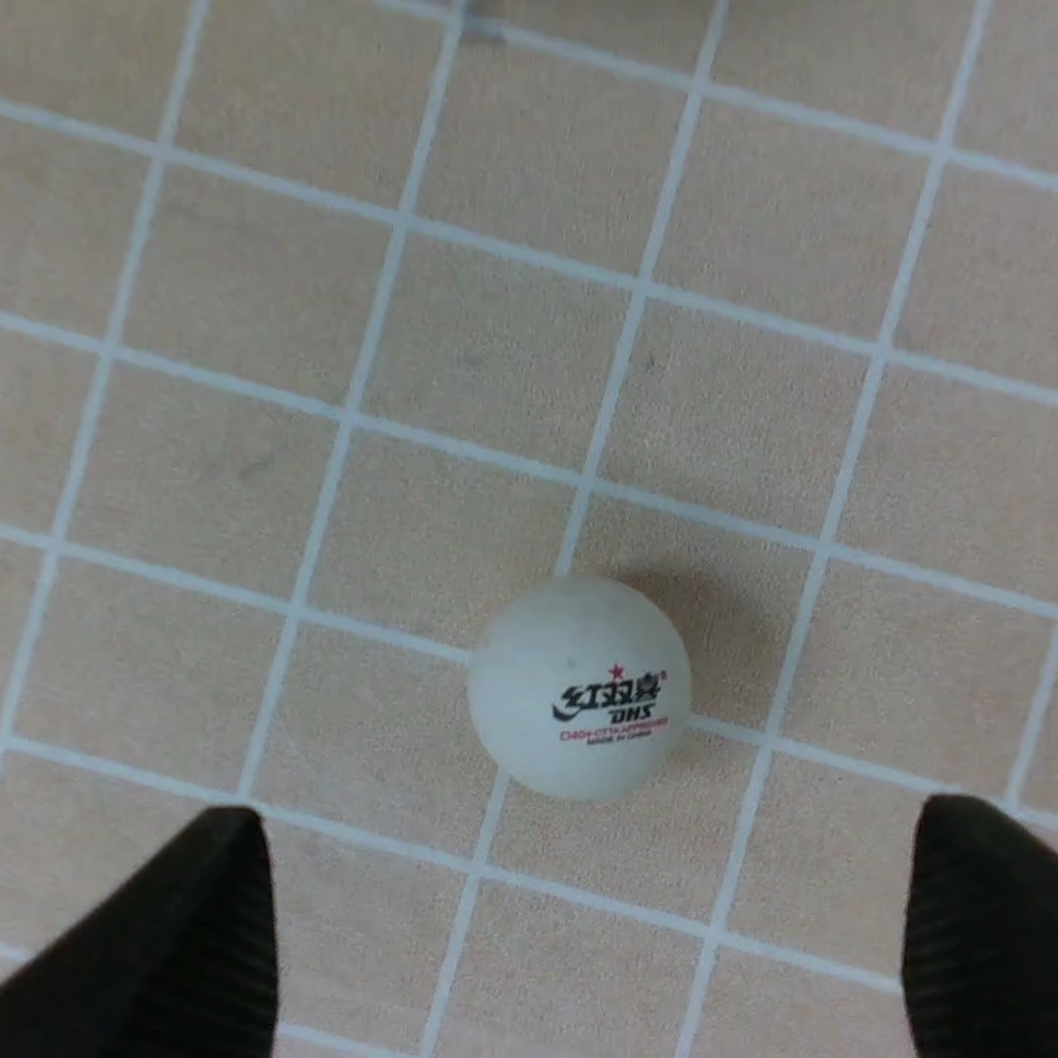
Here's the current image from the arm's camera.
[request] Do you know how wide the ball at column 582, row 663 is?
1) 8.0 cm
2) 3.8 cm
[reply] 2)
